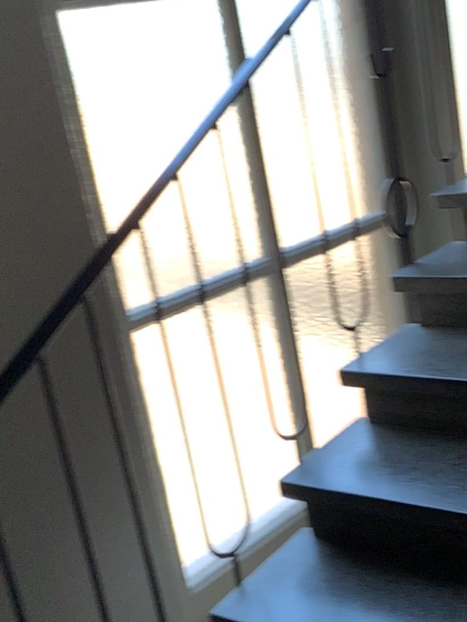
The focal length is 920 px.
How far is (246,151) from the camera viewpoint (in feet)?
7.19

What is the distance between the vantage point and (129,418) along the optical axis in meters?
2.21

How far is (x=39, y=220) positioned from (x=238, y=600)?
0.93 metres

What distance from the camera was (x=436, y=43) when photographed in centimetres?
304

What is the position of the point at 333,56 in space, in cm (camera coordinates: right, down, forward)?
(35, -88, 319)

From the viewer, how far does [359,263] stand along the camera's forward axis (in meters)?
3.15

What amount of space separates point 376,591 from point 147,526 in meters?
0.62

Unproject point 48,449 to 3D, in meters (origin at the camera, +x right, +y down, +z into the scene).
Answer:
(-0.41, 0.31, 2.07)

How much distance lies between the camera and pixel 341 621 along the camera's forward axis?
1.85 m

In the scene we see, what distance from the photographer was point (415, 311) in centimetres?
256

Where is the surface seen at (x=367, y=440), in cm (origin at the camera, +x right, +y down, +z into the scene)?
(33, 32, 227)

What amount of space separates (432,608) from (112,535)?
0.79m

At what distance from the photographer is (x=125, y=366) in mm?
2193

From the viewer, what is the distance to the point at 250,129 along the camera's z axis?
2170 millimetres

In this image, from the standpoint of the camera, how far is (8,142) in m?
1.96
